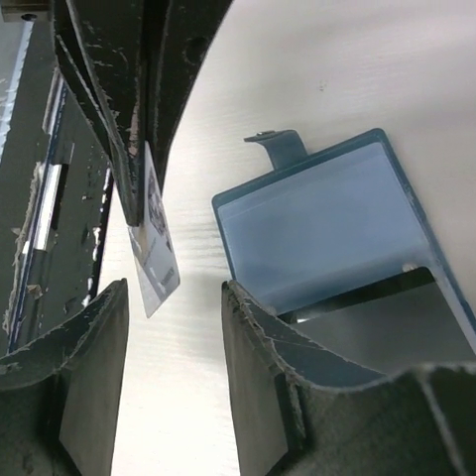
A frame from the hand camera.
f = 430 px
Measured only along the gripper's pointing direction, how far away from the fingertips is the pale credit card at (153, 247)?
2.7 centimetres

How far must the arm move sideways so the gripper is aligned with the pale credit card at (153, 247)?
left: 0.9 centimetres

